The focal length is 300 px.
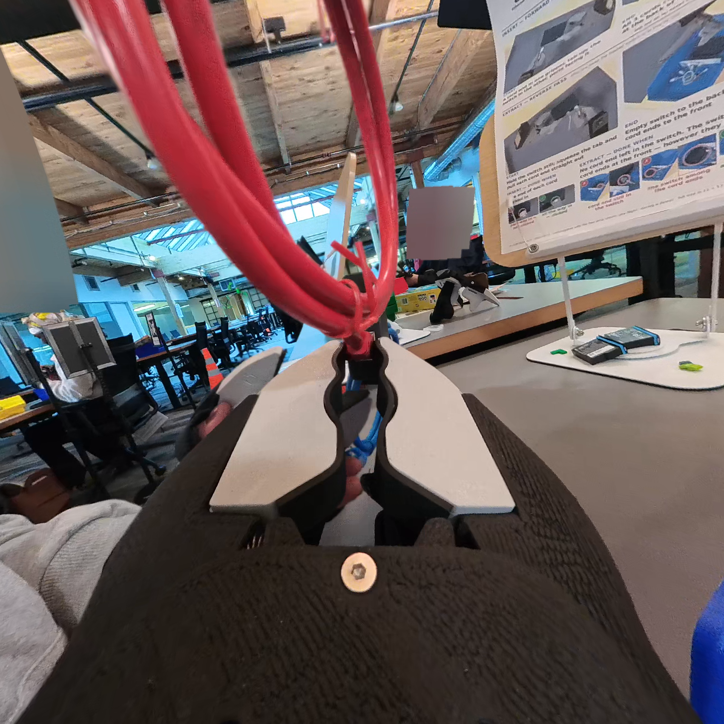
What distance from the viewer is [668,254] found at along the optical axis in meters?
1.58

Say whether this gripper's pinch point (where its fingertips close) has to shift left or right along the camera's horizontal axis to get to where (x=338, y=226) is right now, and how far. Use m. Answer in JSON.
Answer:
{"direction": "left", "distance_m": 0.040}

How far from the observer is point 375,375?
0.440 ft

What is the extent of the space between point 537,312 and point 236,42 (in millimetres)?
3984

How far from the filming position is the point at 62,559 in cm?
20.9

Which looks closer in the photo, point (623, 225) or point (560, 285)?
point (623, 225)

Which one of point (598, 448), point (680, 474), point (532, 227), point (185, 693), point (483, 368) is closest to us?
point (185, 693)

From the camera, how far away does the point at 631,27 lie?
0.34 meters

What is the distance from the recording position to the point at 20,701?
0.12 meters

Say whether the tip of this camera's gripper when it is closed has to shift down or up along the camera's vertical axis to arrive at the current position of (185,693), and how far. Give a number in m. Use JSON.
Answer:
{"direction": "down", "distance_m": 0.050}

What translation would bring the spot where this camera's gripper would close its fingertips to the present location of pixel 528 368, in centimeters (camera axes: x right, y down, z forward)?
(24.7, 1.8, 30.5)

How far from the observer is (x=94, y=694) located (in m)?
0.04

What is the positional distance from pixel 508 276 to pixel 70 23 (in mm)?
3435

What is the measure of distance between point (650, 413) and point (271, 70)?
15.680 ft

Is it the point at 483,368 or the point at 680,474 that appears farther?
the point at 483,368

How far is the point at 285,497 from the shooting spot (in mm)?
65

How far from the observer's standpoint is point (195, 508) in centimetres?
6.3

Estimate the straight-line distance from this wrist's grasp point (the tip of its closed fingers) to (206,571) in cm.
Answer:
10.7

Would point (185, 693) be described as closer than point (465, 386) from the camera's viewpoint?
Yes

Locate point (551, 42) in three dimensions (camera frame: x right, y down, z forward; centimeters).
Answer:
(25.2, -42.4, 40.3)

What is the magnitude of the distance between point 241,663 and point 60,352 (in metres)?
2.33

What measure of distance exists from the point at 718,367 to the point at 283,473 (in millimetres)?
462

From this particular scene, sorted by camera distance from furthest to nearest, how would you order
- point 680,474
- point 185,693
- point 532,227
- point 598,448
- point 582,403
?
point 532,227 > point 582,403 > point 598,448 > point 680,474 > point 185,693

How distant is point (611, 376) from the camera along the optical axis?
0.36 metres

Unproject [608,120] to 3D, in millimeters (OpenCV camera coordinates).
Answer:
(294, -288, 362)

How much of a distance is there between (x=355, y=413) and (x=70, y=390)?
7.860 ft

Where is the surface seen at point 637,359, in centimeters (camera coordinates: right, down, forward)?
(34.2, -0.3, 37.8)
